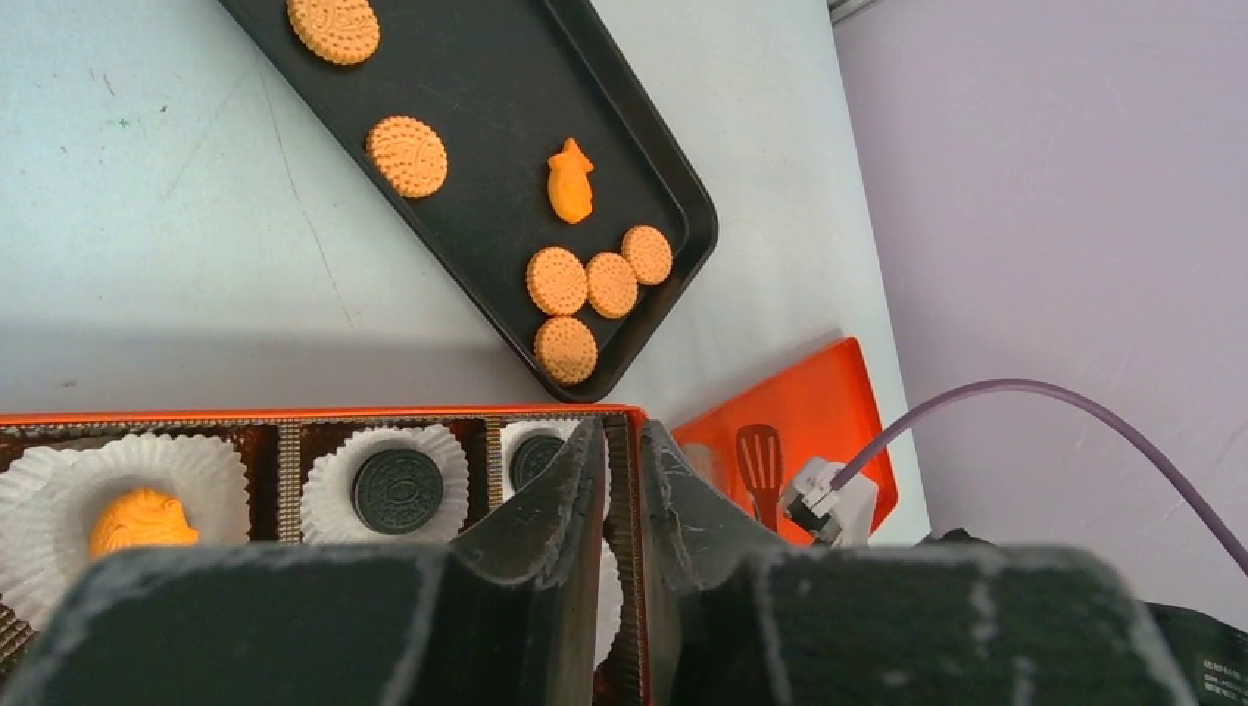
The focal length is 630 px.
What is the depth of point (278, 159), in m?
0.335
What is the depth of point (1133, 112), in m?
0.634
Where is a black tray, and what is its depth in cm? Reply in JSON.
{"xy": [505, 69], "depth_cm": 44.0}
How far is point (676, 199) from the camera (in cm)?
54.0
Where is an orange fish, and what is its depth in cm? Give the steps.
Location: (570, 190)
Edge pixels: (570, 138), (570, 222)
Size in the image = 222 - 138 = 84 px
Actual size ≈ 6.3 cm
Distance = focal length * actual size / size in the image = 630 * 6.3 / 84 = 47.2 cm
